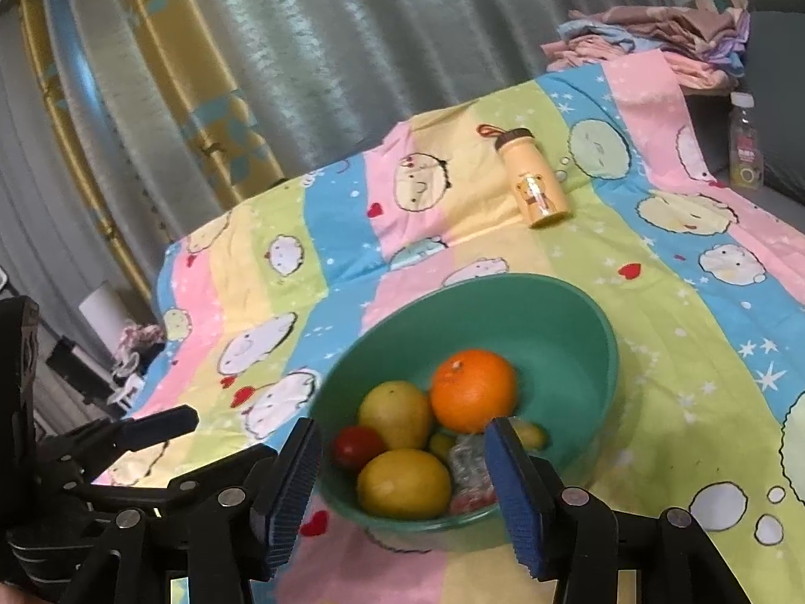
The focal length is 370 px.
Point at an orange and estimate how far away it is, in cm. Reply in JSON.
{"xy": [475, 385], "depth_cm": 24.4}
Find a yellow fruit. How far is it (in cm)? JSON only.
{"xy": [405, 484], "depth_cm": 20.6}
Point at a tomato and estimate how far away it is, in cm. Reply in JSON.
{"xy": [355, 445], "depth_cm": 23.8}
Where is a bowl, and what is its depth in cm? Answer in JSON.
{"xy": [556, 336], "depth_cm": 25.7}
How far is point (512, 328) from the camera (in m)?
0.287
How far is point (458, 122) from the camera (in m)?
0.534
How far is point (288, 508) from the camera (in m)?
0.079
